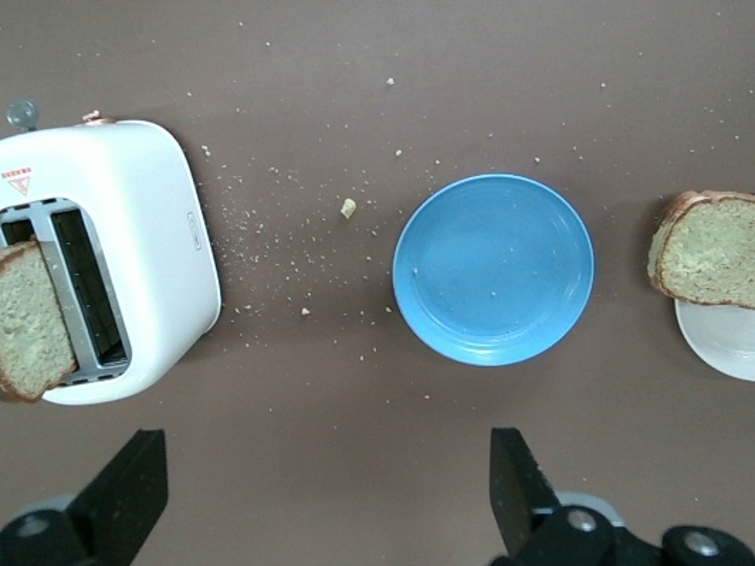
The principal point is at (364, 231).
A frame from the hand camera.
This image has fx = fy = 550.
With x right, y up, z forward as the camera axes, give the position of the toaster relative to the gripper's fingertips in centimetres.
(-18.7, 9.4, 24.3)
Compute the offset of the slice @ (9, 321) from the fingertips (where they meet when closed) in the camera frame, x right, y up, z forward, in centimetres.
(-23.8, 0.0, 21.7)
